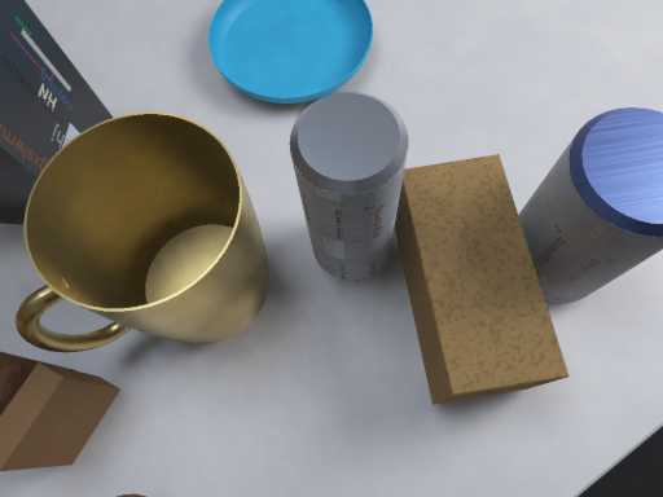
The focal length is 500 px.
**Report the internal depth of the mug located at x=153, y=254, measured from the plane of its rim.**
About 11.7 centimetres

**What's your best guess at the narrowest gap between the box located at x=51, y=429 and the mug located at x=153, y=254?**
About 0.6 centimetres

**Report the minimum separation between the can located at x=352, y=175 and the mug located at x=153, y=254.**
About 2.5 centimetres

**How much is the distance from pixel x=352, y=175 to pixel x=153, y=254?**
About 18.4 centimetres

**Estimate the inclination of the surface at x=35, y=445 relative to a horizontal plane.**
About 90°

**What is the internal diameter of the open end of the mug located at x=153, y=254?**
About 9.6 centimetres

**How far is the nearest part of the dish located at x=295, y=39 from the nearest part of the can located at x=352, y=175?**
About 8.9 centimetres

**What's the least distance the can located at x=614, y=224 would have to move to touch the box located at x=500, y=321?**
About 0.7 centimetres

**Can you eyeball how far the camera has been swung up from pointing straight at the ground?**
About 21°

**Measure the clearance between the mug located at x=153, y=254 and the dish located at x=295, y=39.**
About 9.8 centimetres

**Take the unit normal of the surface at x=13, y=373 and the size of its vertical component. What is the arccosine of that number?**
About 90°

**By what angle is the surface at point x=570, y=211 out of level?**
About 90°

